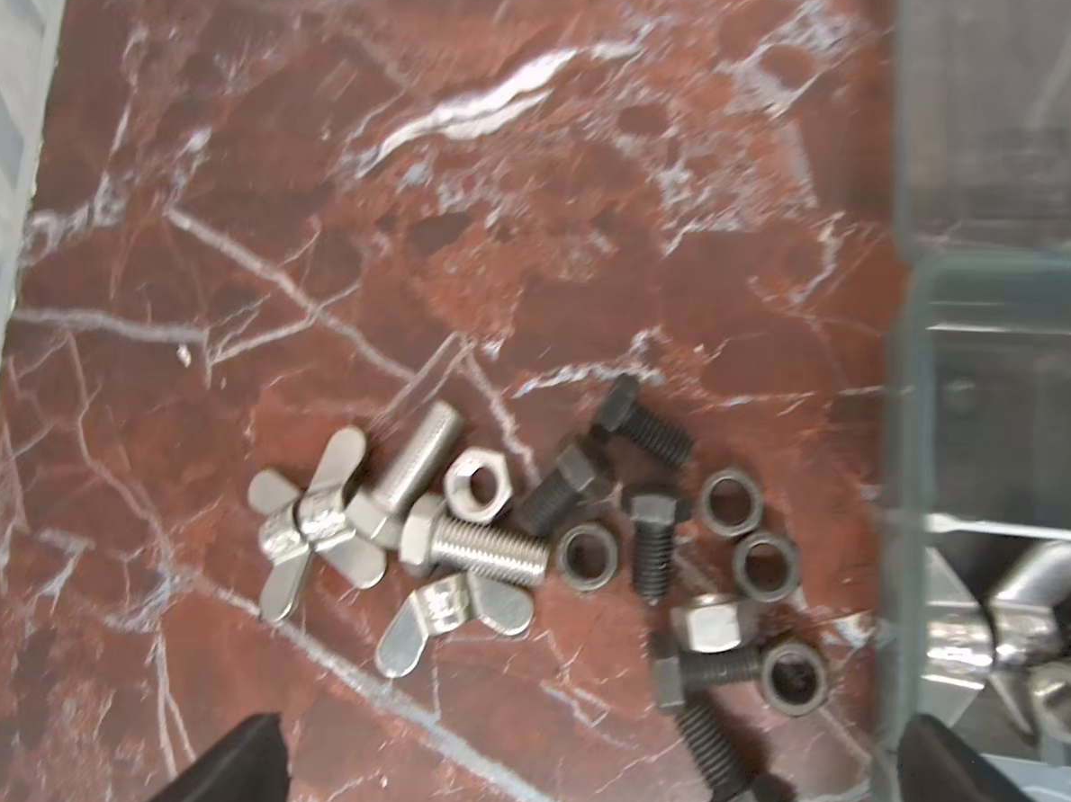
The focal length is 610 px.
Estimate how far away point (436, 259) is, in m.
0.240
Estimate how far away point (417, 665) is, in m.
0.223
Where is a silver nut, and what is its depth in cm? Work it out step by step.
Position in the image: (718, 619)
Opposite edges: (674, 629), (756, 615)
Size in the image = √((756 − 674)² + (629 − 615)²) = 83 px
Actual size ≈ 2.5 cm
Distance = focal length × actual size / size in the image = 610 × 2.5 / 83 = 18.4 cm
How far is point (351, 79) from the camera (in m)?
0.257
